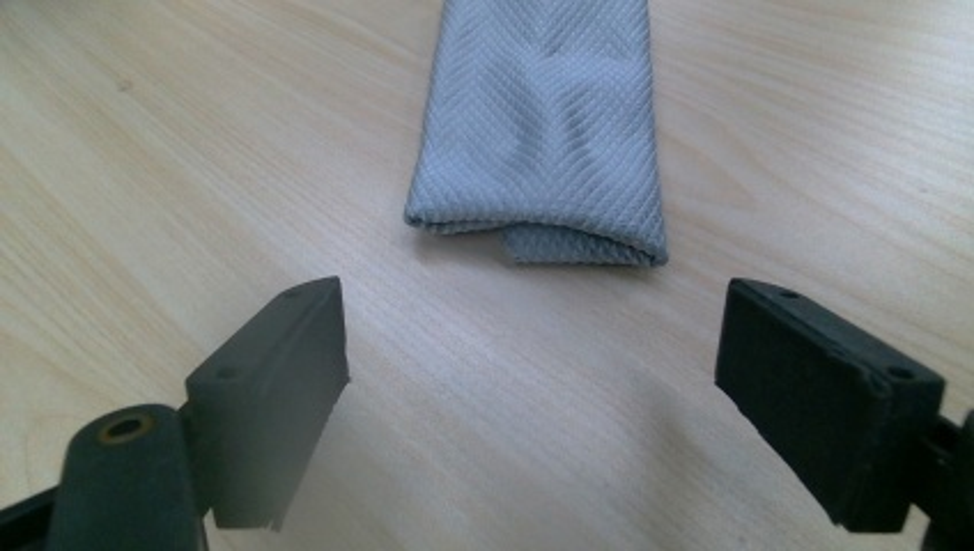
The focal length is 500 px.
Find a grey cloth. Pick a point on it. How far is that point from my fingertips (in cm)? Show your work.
Where the fingertips would meet: pixel (525, 304), depth ≈ 11.2 cm
Grey cloth: pixel (536, 166), depth ≈ 13.7 cm
Forward = object depth - fingertip depth = 13.7 - 11.2 = 2.5 cm
Right of the fingertips ≈ 0.5 cm
Down from the fingertips ≈ -3.6 cm
Straight-line distance = √(forward² + right² + down²) = √(2.5² + 0.5² + (-3.6)²) = 4.4 cm
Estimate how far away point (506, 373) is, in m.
0.125
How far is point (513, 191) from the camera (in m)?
0.130
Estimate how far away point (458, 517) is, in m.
0.108
